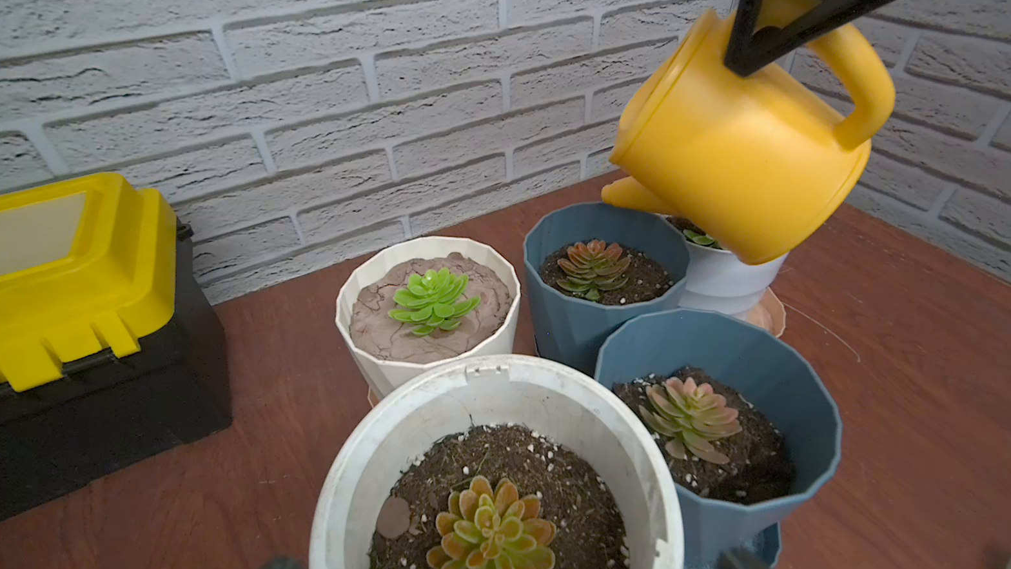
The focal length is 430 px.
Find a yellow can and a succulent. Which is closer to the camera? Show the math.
Yellow can: at (741, 149), depth ≈ 24.3 cm
Succulent: at (490, 544), depth ≈ 21.2 cm
Depths: 21.2 < 24.3
Closer to the camera: succulent
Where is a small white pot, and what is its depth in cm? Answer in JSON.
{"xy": [732, 284], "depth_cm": 37.8}
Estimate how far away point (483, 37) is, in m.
0.54
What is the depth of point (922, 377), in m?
0.41
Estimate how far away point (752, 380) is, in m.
0.30
